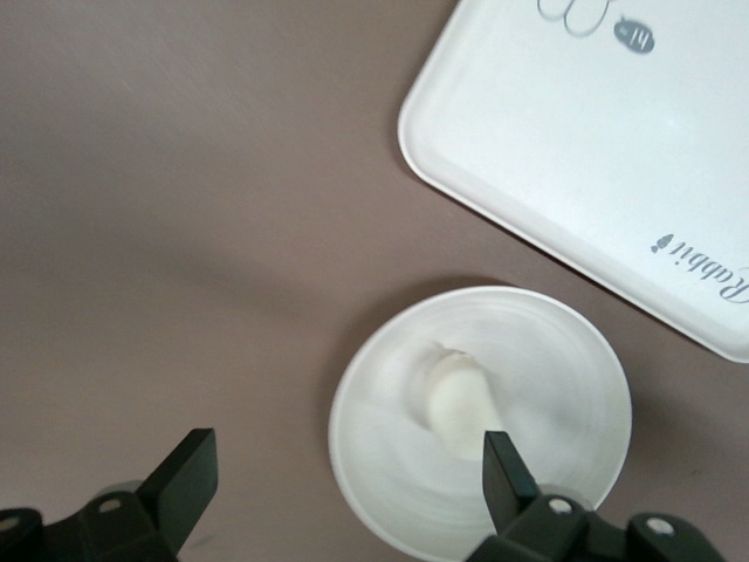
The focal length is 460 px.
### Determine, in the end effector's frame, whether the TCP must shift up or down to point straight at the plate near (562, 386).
Down.

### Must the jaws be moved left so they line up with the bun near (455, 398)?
No.

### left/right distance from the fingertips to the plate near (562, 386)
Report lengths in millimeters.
137 millimeters to the right.

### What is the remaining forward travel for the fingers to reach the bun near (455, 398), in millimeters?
138 millimeters.

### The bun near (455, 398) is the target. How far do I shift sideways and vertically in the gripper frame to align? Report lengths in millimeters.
62 millimeters to the right; 25 millimeters down.

